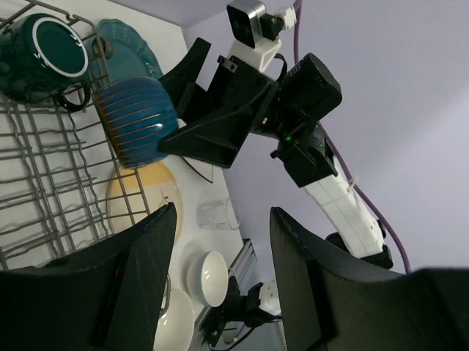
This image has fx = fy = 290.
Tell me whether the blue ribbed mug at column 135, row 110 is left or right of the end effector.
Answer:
Left
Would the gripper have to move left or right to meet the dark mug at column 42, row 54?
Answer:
Left
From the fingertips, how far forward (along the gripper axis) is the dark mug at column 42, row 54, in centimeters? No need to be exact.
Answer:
22 cm
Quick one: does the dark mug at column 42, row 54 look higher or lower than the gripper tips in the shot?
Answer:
Higher
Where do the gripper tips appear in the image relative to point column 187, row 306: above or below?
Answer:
Above
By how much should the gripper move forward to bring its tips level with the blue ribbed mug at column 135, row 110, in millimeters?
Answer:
121 mm
